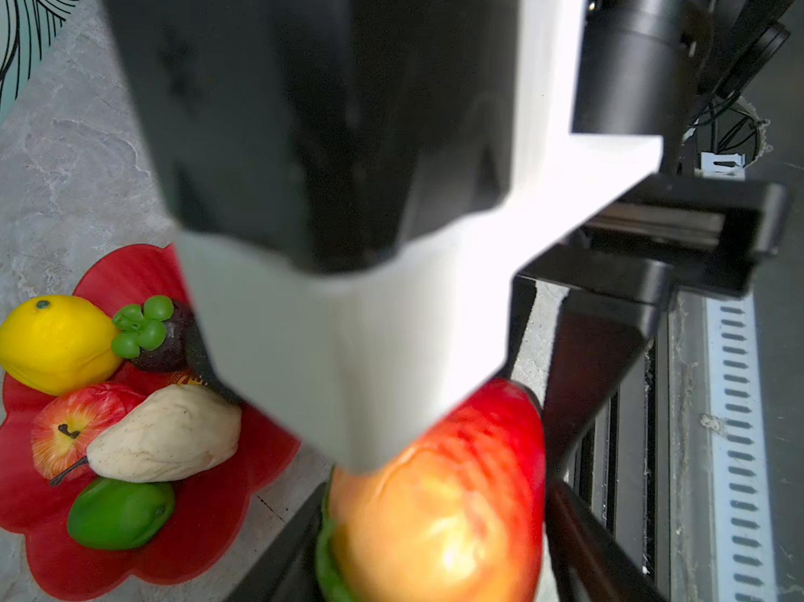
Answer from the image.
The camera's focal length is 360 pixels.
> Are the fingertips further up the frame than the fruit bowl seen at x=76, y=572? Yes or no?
yes
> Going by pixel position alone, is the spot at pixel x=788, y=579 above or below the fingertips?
below
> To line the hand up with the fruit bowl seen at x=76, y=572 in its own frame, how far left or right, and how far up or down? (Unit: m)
0.250m left, then 0.188m down
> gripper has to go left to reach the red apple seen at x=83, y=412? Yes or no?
yes
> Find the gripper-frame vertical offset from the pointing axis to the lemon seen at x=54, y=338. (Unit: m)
0.060m down
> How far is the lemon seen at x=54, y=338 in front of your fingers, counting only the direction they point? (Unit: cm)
16.2cm
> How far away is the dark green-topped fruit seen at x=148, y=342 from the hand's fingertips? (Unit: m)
0.297m
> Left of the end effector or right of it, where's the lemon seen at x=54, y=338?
left
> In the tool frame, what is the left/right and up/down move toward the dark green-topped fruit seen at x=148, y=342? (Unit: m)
0.226m left, then 0.075m down
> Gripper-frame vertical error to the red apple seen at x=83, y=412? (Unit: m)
0.106m down
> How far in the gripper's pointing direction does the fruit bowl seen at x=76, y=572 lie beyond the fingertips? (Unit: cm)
8.3cm
